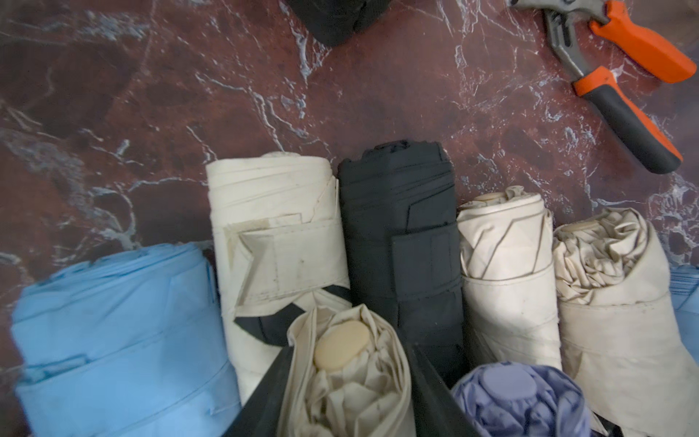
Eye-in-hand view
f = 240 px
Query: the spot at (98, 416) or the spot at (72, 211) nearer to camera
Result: The spot at (98, 416)
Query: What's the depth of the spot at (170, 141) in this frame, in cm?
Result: About 14.1 cm
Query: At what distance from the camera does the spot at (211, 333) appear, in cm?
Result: About 11.4 cm
